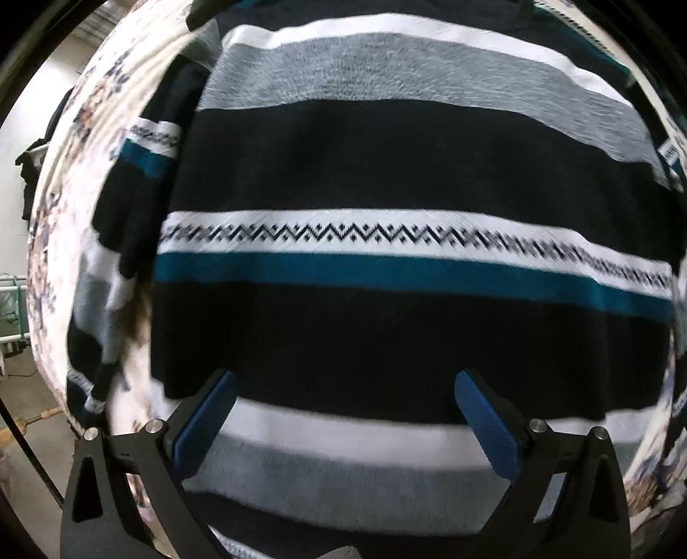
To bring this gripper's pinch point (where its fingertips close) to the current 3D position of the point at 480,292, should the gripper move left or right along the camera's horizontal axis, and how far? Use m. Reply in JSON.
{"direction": "right", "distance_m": 0.072}

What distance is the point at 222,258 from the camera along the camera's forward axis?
14.4cm

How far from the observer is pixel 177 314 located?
5.47 inches

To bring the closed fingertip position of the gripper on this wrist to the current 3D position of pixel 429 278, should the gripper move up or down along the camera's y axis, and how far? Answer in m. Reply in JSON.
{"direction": "up", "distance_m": 0.042}

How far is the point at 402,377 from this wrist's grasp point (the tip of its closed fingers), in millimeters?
30

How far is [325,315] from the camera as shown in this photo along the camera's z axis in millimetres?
139

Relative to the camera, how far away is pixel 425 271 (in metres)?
0.135

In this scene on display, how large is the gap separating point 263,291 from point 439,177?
122mm

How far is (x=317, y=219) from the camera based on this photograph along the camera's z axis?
0.473 ft

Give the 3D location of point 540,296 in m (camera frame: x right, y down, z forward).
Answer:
(0.113, 0.003, 0.124)

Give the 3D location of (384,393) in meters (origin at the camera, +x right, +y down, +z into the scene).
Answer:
(0.020, 0.053, 0.130)

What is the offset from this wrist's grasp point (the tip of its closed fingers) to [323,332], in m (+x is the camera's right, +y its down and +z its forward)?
(-0.013, -0.014, 0.007)

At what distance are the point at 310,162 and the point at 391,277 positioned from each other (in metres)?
0.087

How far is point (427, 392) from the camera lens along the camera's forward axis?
0.127m

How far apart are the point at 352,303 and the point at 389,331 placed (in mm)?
24

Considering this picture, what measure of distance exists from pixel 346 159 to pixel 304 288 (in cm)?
8.2

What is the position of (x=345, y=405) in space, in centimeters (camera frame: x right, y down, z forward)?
(-0.1, 6.0, 13.2)

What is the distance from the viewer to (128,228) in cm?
14.5

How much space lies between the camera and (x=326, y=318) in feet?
0.454

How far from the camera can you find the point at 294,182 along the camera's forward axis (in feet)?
0.484

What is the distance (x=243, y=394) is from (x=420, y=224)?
14.1 cm

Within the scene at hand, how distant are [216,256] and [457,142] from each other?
16.9 cm
